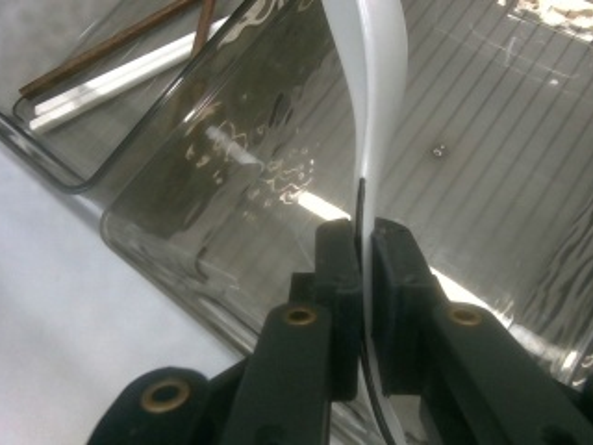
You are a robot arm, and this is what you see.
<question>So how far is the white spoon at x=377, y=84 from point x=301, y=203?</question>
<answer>roughly 13.1 centimeters</answer>
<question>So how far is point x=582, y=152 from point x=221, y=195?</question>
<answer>roughly 19.5 centimeters</answer>
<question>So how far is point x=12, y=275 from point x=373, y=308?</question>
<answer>roughly 23.7 centimeters</answer>
